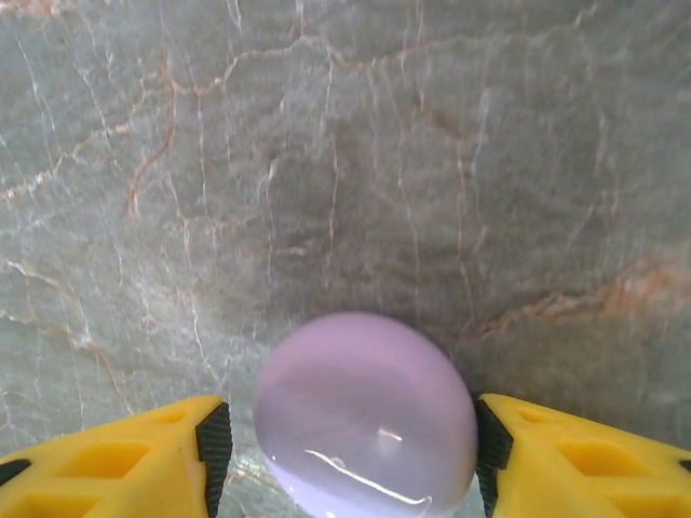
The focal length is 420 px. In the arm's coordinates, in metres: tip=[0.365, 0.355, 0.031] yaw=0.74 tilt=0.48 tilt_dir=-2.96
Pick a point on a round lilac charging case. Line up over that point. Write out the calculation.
Round lilac charging case: pixel (364, 417)
Spot straight below the gripper: (351, 414)
Error right in the picture ≈ 0.007 m
Error up in the picture ≈ 0.007 m
Picture right, in the arm's axes = (cos(yaw), sin(yaw)) = (cos(0.74), sin(0.74)) = (0.738, 0.674)
Picture up, in the arm's axes = (-sin(yaw), cos(yaw)) = (-0.674, 0.738)
Move = error right * picture right + error up * picture up = 0.007 * (0.738, 0.674) + 0.007 * (-0.674, 0.738) = (0.000, 0.010) m
New position = tip + move = (0.365, 0.355) + (0.000, 0.010) = (0.365, 0.365) m
Length of the move = sqrt(0.000^2 + 0.010^2) = 0.010 m
Lined up to begin with (within 0.02 m)? 0.010 < 0.02, so yes
